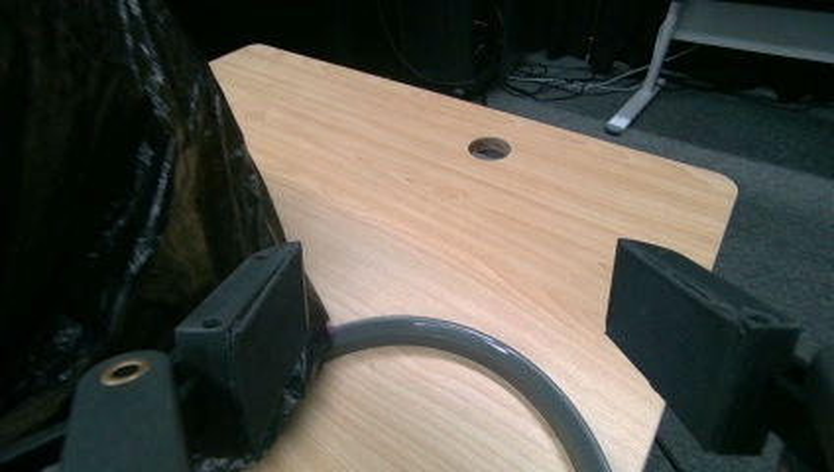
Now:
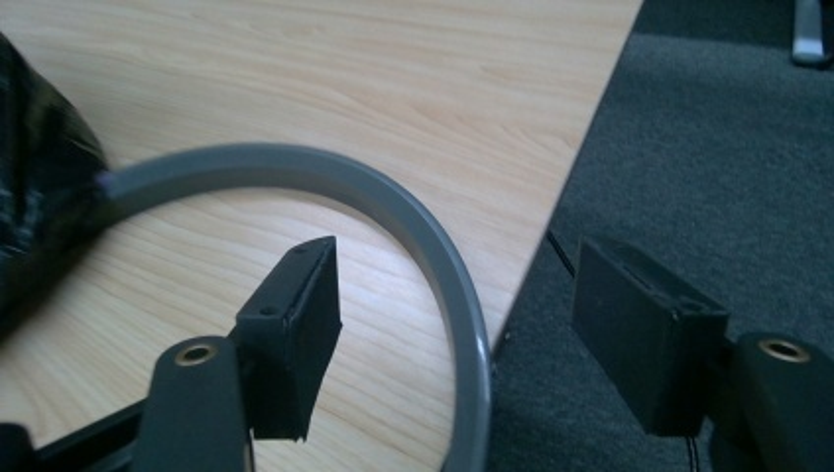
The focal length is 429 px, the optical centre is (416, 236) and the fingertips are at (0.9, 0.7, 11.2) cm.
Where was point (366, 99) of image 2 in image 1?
[509, 277]
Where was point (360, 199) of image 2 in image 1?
[514, 377]
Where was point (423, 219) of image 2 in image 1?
[564, 404]
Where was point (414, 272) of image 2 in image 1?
[561, 452]
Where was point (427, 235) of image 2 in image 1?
[567, 416]
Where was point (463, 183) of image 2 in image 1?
[592, 377]
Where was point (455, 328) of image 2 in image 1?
out of view
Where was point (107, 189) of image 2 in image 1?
[333, 338]
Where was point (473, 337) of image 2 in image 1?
out of view
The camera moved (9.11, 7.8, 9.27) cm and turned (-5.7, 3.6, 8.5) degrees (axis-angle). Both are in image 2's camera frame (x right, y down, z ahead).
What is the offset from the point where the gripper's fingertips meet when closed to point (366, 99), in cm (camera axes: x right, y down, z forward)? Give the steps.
In image 1: (509, 277)
Lens distortion: small
Corrected for the turn = (509, 277) rotated by (5.7, -3.6, -8.5) degrees = (483, 222)
Disparity in y = 222 - 99 = 123 px
Pixels from centre = 222 - 236 = -14 px
Depth = (focal length × move down - pixels from centre × move ahead) / disparity = (429 × 7.8 - (-14) × 9.27) / 123 = (3346.2 - (-129.78)) / 123 = 3475.98 / 123 = 28.3 cm
Right of the camera = (x - centre x) × depth / focal length = (366 - 416) × 28.3 / 429 = -3.3 cm
Down from the camera = (y - centre y) × depth / focal length = (99 - 236) × 28.3 / 429 = -9.0 cm
Offset = (right, down, depth) - fingertips = (-3.3, -9.0, 28.3) - (0.9, 0.7, 11.2) = (-4.2, -9.7, 17.1) cm
Between the fingers? no
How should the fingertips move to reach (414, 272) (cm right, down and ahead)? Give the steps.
In image 1: (561, 452)
Lens distortion: small
Corrected for the turn = (561, 452) rotated by (5.7, -3.6, -8.5) degrees = (552, 377)
Disparity in x = 552 - 414 = 138 px
Pixels from centre = 552 - 416 = 136 px
Depth = (focal length × move right - pixels from centre × move ahead) / disparity = (429 × 9.11 - 136 × 9.27) / 138 = (3908.19 - 1260.72) / 138 = 2647.47 / 138 = 19.2 cm
Right of the camera = (x - centre x) × depth / focal length = (414 - 416) × 19.2 / 429 = -0.1 cm
Down from the camera = (y - centre y) × depth / focal length = (272 - 236) × 19.2 / 429 = 1.6 cm
Offset = (right, down, depth) - fingertips = (-0.1, 1.6, 19.2) - (0.9, 0.7, 11.2) = (-1.0, 0.9, 8.0) cm
Between the fingers? no
